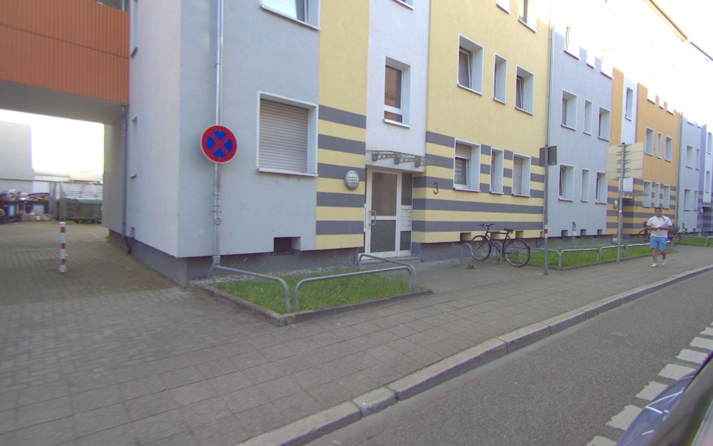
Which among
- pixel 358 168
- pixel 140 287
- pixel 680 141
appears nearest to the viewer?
pixel 140 287

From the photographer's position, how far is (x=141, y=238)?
26.2 feet

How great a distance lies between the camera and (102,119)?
11254 millimetres

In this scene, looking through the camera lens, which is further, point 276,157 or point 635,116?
point 635,116

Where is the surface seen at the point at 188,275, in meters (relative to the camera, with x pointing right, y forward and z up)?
(-2.74, 6.15, -0.82)

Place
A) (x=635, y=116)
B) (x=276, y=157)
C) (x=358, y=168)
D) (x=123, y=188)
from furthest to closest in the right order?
1. (x=635, y=116)
2. (x=123, y=188)
3. (x=358, y=168)
4. (x=276, y=157)

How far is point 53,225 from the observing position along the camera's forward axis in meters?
19.7

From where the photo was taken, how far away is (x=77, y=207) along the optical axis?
2201 centimetres

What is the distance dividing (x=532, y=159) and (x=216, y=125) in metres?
11.1

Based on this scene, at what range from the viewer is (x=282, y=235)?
708 centimetres

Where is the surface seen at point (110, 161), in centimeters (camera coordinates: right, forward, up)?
(-780, 1191, 187)

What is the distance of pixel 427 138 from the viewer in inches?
379

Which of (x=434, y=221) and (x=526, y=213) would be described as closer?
(x=434, y=221)

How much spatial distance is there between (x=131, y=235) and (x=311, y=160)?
4.97 meters

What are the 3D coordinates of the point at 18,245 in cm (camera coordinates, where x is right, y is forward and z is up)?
(-1006, 1120, -63)

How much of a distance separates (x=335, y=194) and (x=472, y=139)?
5.13 meters

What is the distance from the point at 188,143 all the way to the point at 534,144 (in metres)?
11.5

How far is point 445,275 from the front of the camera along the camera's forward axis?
7.83 metres

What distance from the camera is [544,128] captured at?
1361cm

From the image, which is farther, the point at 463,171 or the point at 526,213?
the point at 526,213

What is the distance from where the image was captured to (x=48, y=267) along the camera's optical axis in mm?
7475

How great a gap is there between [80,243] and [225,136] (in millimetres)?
9146

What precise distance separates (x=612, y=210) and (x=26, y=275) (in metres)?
20.8
